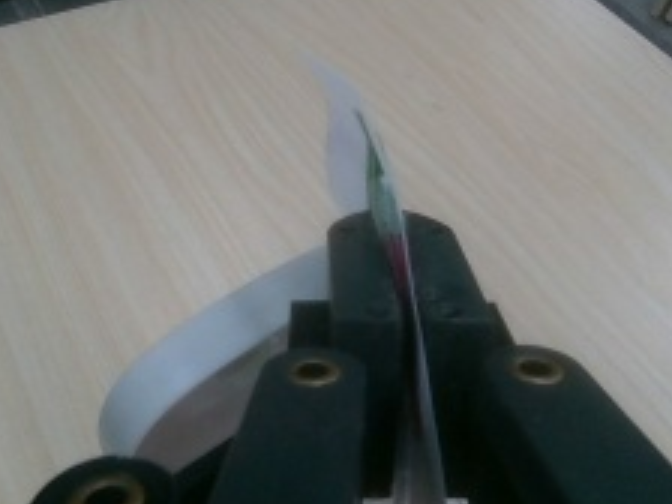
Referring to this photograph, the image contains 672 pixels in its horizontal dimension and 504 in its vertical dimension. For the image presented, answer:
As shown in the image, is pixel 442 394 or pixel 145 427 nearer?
pixel 442 394

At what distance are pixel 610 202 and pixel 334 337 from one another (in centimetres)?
35.7

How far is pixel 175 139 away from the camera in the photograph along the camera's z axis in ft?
1.237

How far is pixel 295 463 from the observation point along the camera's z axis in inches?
2.27

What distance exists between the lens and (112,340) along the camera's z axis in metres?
0.304

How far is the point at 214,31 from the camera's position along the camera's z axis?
435 mm

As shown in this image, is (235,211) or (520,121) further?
(520,121)

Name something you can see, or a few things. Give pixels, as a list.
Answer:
- thin peeled-up lid film [358,145]

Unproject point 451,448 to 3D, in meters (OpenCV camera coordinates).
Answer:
(0.013, 0.023, 0.078)

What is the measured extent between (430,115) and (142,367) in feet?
1.092

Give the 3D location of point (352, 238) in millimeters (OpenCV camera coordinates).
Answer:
(3, -2, 103)

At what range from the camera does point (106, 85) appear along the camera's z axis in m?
0.394

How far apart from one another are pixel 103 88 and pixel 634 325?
1.092 ft

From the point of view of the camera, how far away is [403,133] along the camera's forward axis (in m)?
0.404

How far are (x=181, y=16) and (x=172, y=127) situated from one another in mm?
105

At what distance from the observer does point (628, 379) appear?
328 mm

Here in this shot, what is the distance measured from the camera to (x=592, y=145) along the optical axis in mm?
421

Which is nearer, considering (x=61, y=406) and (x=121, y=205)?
(x=61, y=406)
